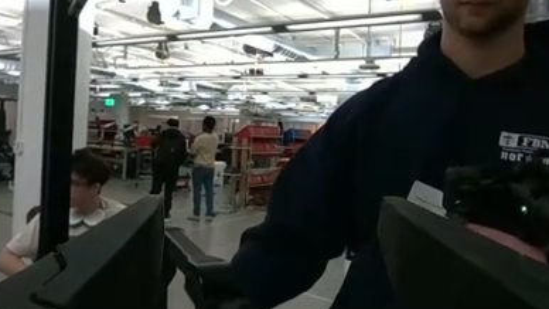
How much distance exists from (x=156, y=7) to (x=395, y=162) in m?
4.88

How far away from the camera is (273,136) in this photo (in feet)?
18.23

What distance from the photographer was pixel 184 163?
5202 mm

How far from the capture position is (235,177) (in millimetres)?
5453

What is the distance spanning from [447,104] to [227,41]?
5126 mm

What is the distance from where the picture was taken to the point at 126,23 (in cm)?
530.1

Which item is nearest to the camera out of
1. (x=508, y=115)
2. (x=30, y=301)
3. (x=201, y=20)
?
(x=30, y=301)

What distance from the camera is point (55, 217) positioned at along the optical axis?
0.66 meters

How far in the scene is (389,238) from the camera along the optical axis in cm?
10.3

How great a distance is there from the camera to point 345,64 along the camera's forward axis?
552.1 centimetres

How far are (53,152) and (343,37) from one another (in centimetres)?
512.3

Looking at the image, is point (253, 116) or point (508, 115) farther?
point (253, 116)

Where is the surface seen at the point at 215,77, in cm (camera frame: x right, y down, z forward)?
(-72.8, -94.5, 553.8)

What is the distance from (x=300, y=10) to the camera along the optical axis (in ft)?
17.24

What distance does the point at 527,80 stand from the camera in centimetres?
59.5

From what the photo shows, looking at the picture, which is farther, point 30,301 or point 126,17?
point 126,17

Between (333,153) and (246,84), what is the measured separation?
5.02 m

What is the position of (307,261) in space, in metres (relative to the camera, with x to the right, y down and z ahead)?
(0.044, 0.147, 0.646)

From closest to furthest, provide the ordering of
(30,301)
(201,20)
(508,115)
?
(30,301)
(508,115)
(201,20)

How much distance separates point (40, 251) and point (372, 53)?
521.0cm

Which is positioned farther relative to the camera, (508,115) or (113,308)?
(508,115)

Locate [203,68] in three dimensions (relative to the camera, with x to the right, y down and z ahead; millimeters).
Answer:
(-877, -1042, 5483)

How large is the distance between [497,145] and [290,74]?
512.1 centimetres
